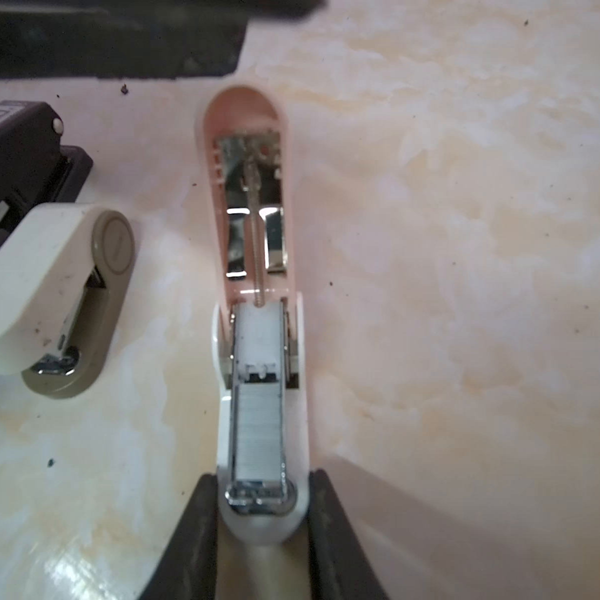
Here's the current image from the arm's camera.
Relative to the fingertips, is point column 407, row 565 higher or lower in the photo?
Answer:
Lower.
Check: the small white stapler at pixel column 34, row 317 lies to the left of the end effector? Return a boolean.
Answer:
True
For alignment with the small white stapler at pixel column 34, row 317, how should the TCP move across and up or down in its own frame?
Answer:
Left 63 mm and up 40 mm.
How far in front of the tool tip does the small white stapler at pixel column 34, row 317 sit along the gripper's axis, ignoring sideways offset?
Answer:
22 mm.
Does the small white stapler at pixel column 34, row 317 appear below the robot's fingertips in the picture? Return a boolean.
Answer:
False.
